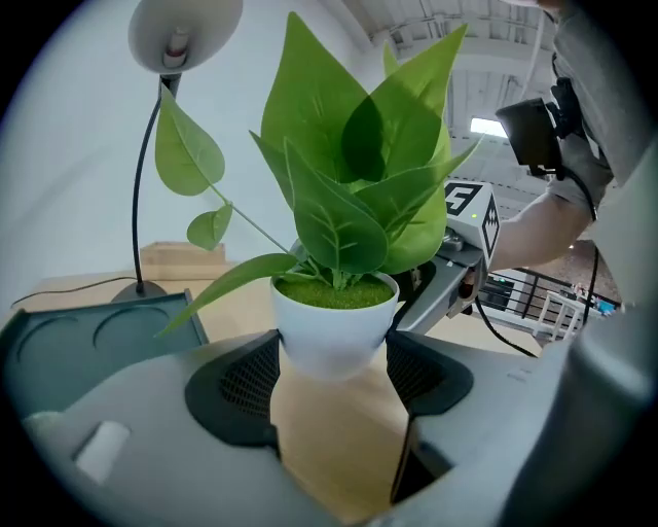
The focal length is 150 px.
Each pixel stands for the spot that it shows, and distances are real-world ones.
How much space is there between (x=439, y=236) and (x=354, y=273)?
0.159ft

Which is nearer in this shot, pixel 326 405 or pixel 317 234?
pixel 317 234

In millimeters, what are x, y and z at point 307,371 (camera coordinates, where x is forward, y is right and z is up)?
(78, -13, -63)

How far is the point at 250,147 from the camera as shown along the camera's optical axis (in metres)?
0.468

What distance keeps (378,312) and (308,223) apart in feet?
0.166

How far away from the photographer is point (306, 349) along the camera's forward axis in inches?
2.85

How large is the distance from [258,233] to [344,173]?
607 millimetres

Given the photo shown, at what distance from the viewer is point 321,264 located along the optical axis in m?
0.076

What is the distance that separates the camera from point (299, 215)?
63mm

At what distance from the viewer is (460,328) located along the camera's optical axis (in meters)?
0.298

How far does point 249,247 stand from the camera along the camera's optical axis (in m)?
0.576

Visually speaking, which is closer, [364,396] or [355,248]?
[355,248]

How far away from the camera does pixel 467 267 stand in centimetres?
10.5

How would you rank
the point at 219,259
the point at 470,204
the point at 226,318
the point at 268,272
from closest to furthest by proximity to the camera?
the point at 268,272, the point at 470,204, the point at 226,318, the point at 219,259

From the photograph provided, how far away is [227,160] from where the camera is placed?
1.387 feet

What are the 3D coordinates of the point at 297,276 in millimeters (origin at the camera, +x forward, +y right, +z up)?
(84, -18, -8)

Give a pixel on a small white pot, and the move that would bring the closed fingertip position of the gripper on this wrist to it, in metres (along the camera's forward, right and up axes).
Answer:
(335, 324), offset (-0.046, -0.006, 0.026)

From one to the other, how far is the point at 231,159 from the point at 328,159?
589 mm
